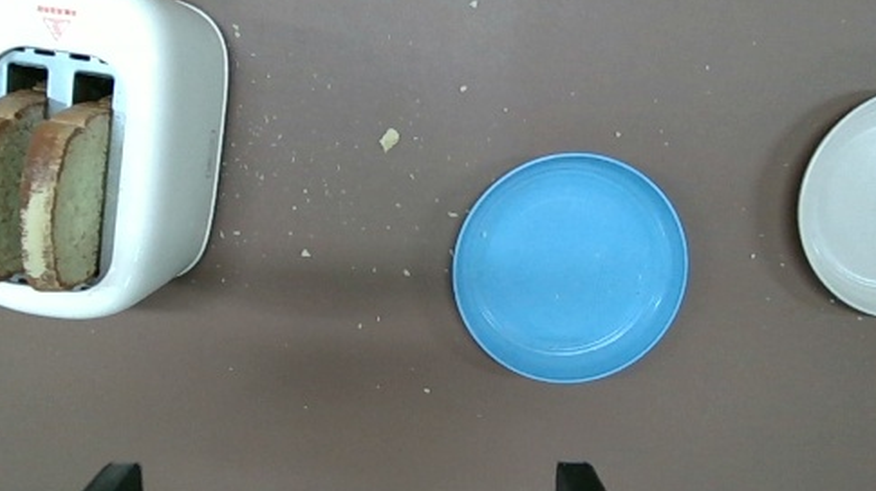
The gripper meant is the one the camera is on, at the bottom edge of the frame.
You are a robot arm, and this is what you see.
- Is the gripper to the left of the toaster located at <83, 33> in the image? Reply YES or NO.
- NO
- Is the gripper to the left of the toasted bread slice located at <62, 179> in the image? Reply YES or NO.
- NO
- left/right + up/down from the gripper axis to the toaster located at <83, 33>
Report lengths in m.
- You'd move 0.181 m left and 0.149 m up.
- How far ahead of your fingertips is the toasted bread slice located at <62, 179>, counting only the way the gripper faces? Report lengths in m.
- Around 0.220 m forward.
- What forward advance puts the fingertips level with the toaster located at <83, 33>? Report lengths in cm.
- That'd be 27.5 cm.
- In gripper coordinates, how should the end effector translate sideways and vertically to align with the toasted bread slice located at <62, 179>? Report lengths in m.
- Go 0.171 m left and 0.061 m up.
